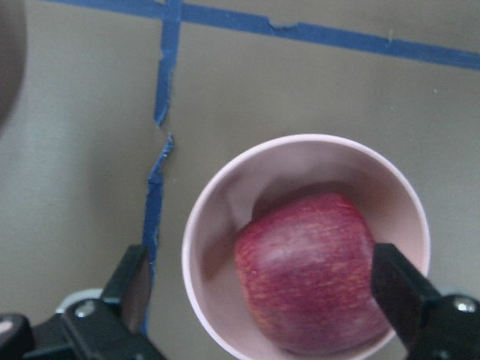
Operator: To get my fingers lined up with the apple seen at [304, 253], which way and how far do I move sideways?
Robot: Right: 2.2 centimeters.
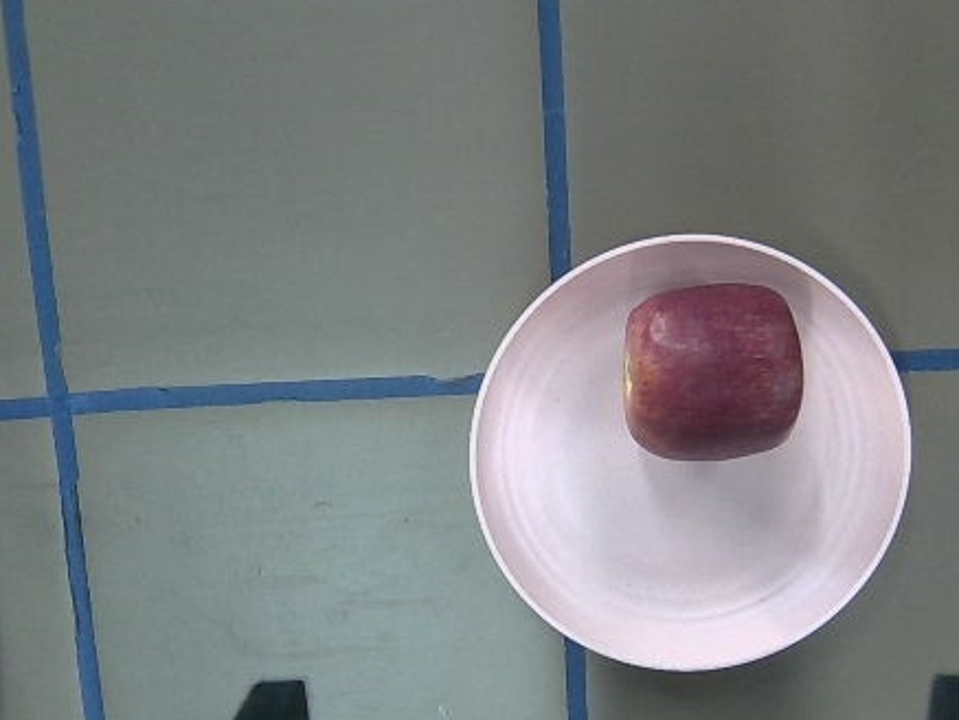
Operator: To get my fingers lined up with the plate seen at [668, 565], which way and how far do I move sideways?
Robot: Right: 4.1 centimeters.
